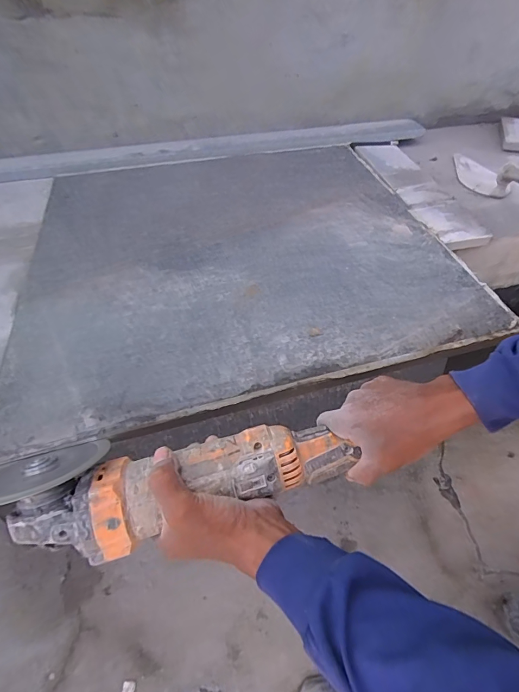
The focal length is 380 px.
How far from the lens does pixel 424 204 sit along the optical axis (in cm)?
64.6

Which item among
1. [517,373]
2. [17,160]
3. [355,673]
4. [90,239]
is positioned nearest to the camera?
[355,673]

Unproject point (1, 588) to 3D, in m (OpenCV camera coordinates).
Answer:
(-0.607, 0.576, 0.995)

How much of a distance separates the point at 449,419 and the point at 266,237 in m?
0.389

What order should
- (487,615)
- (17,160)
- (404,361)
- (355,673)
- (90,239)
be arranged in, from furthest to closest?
(487,615)
(17,160)
(90,239)
(404,361)
(355,673)

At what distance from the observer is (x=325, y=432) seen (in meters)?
0.370

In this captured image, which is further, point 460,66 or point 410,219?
point 460,66

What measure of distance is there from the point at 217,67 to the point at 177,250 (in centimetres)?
46.2

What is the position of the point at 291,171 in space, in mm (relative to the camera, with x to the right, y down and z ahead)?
(67, -354, 738)

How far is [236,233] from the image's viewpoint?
59.8cm

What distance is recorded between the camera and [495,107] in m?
0.910

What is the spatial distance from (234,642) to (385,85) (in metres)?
1.345

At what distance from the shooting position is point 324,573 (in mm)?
268

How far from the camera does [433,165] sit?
0.790m

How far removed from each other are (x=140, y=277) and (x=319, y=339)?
0.270 m

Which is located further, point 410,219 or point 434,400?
point 410,219

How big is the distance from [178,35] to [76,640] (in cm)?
131.5

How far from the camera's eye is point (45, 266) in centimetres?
56.0

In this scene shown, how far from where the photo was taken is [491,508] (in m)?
1.026

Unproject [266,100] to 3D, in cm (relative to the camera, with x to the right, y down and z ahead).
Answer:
(2.0, -54.1, 80.2)

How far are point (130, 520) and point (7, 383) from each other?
219mm

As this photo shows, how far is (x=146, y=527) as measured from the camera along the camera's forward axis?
336 mm
